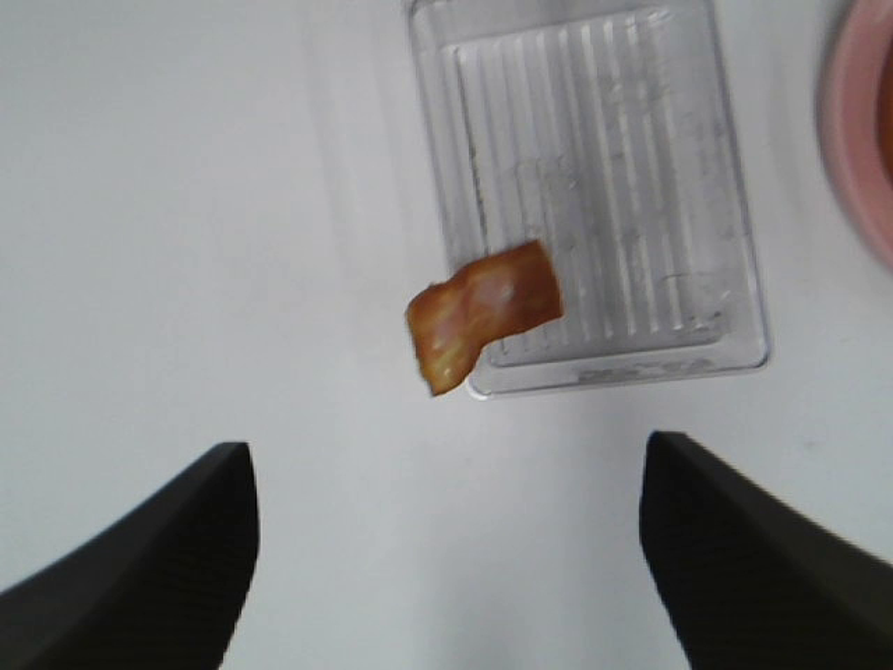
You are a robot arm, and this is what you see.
- the bacon strip at column 500, row 296 depth along approach from the fingertips: 22.8 cm
- the bacon strip at column 500, row 296 left or right of hand: Right
